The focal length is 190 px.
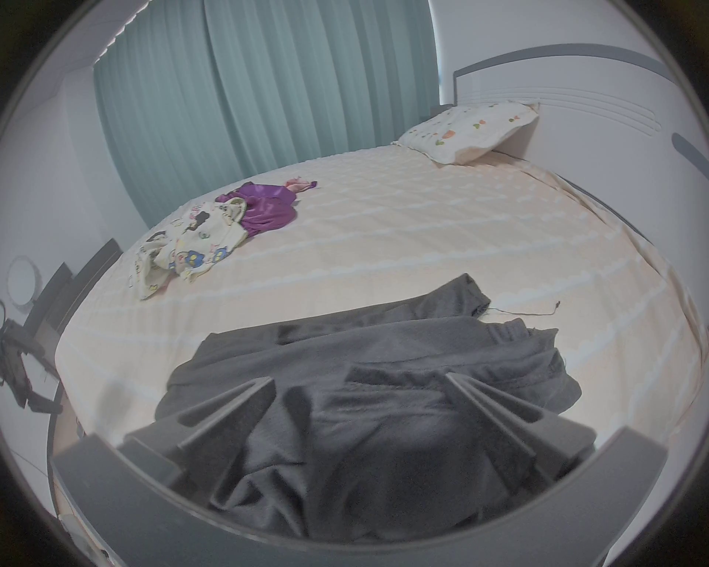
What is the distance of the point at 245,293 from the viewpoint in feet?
0.76

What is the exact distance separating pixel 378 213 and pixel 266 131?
4.979ft

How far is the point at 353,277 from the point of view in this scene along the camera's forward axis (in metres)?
0.22

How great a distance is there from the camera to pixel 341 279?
0.714 feet

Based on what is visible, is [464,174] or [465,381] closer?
[465,381]

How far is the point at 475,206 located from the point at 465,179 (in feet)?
0.56

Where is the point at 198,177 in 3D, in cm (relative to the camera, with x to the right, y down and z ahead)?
(-144.9, -99.0, 132.4)

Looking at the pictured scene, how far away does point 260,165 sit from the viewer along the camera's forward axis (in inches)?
52.76

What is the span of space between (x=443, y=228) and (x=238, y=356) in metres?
0.29

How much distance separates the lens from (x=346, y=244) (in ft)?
0.87

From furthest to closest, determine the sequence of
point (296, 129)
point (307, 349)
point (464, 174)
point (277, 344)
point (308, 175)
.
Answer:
point (296, 129) > point (308, 175) > point (464, 174) > point (277, 344) > point (307, 349)

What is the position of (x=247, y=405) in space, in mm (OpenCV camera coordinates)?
(-45, 51, 66)

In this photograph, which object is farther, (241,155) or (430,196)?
(241,155)

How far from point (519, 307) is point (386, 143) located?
1.60 meters

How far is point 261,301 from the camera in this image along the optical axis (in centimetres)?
21.6

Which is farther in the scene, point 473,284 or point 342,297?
point 342,297

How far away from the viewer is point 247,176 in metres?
1.37

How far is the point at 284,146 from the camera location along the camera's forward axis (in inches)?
49.30

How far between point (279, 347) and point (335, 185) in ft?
1.60

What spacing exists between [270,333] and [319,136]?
1.59m

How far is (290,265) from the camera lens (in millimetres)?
255

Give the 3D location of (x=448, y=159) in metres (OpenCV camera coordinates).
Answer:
(0.284, -0.376, 0.480)

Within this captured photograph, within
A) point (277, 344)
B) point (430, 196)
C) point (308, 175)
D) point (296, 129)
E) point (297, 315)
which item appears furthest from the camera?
point (296, 129)
